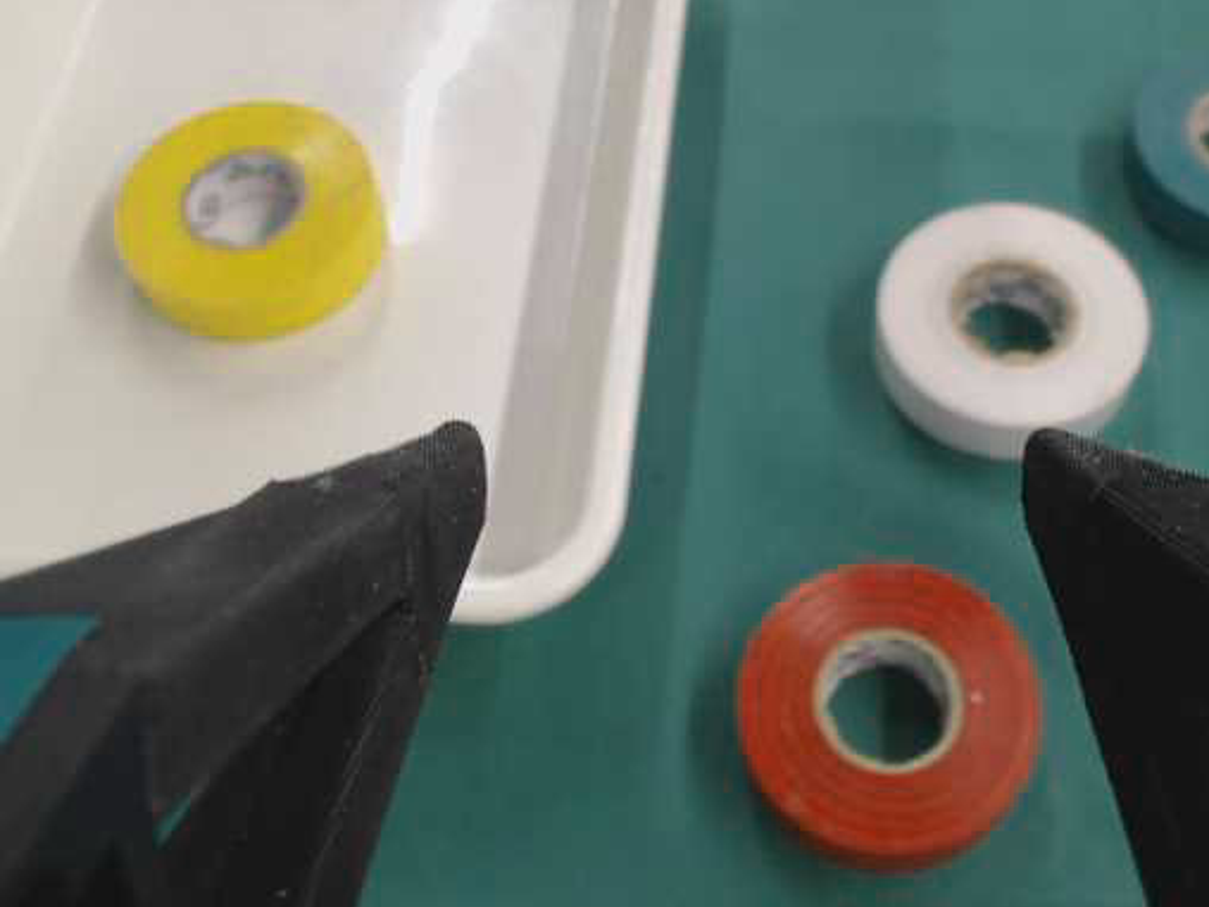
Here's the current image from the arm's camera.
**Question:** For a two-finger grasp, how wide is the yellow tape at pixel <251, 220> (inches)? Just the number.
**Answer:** 2.9

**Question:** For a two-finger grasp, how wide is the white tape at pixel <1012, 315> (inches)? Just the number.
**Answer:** 3.0

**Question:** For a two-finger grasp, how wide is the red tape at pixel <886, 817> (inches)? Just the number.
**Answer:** 2.8

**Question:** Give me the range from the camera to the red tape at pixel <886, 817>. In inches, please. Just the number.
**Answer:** 13.9

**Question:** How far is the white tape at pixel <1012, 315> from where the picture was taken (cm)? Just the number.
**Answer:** 44.7

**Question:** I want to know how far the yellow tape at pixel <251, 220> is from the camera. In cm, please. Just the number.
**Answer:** 45.1

